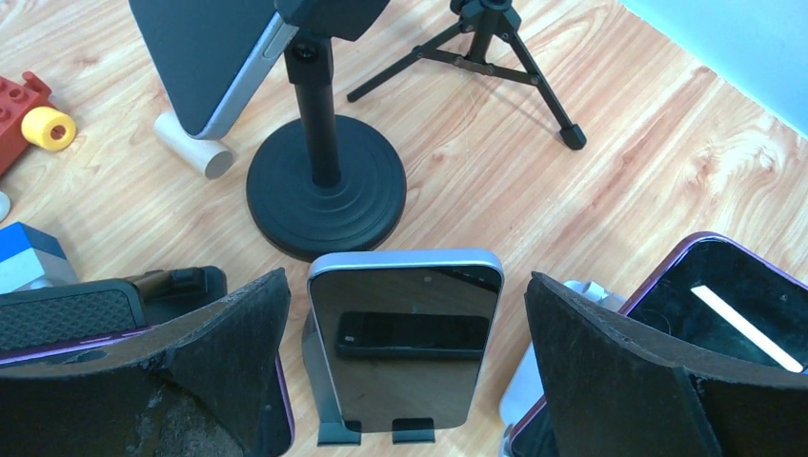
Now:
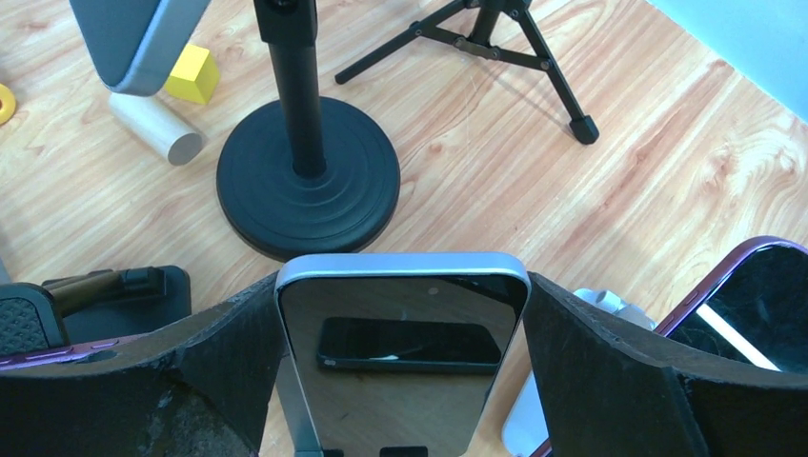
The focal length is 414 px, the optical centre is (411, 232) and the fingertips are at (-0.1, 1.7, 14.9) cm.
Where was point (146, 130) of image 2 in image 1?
[185, 150]
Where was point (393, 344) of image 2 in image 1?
[403, 334]
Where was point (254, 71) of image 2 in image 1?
[276, 92]
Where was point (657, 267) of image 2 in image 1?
[641, 260]
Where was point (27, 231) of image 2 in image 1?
[89, 239]
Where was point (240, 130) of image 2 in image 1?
[265, 148]
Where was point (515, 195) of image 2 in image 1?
[510, 198]
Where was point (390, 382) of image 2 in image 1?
[401, 368]
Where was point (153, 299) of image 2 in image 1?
[197, 295]
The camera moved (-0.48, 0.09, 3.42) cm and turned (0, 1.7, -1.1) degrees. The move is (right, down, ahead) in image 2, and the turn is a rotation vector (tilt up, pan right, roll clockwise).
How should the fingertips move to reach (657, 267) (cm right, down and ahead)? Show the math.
Same point in image 1: (641, 260)
Lens distortion: small
With the camera's turn undone = (641, 260) rotated by (0, -1.7, 1.1) degrees = (625, 264)
Disparity in x = 625 - 657 = -32 px
Pixels from centre = 625 - 411 = 214 px
Depth = (focal length · move right - pixels from centre · move ahead) / disparity = (414 · (-0.48) - 214 · 3.42) / (-32) = (-198.72 - 731.88) / (-32) = -930.6 / (-32) = 29.1 cm
Right of the camera ≈ 17.5 cm
Down from the camera ≈ 2.5 cm
From the fingertips = (right, down, depth) - fingertips = (17.5, 2.5, 29.1) - (-0.1, 1.7, 14.9) = (17.6, 0.8, 14.2) cm
Between the fingers? no
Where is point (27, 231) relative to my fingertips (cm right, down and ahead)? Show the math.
Same point in image 1: (89, 239)
Lens distortion: small
With the camera's turn undone = (89, 239) rotated by (0, -1.7, 1.1) degrees = (69, 233)
Disparity in x = 69 - 27 = 42 px
Pixels from centre = 69 - 411 = -342 px
Depth = (focal length · move right - pixels from centre · move ahead) / disparity = (414 · (-0.48) - (-342) · 3.42) / 42 = (-198.72 - (-1169.64)) / 42 = 970.92 / 42 = 23.1 cm
Right of the camera ≈ -21.8 cm
Down from the camera ≈ 0.0 cm
From the fingertips = (right, down, depth) - fingertips = (-21.8, 0.0, 23.1) - (-0.1, 1.7, 14.9) = (-21.7, -1.7, 8.2) cm
Between the fingers? no
